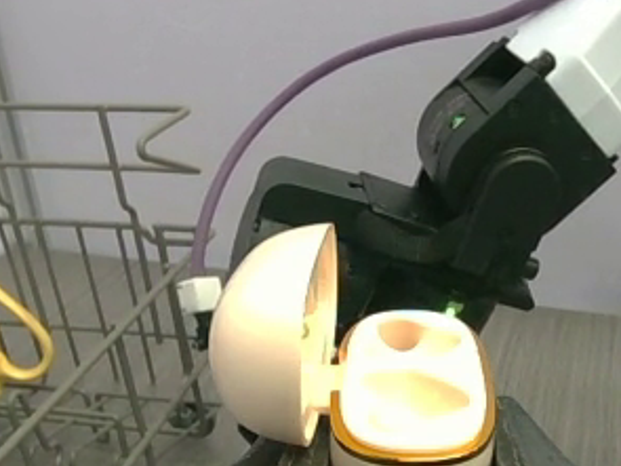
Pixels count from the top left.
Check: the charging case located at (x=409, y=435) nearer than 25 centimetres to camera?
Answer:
yes
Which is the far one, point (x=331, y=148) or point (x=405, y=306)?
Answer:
point (x=331, y=148)
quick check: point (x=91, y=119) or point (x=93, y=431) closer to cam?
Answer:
point (x=93, y=431)
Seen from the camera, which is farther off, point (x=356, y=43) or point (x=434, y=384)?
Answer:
point (x=356, y=43)
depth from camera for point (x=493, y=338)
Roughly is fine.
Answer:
70 centimetres
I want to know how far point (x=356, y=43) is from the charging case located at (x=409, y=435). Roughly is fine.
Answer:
70 centimetres
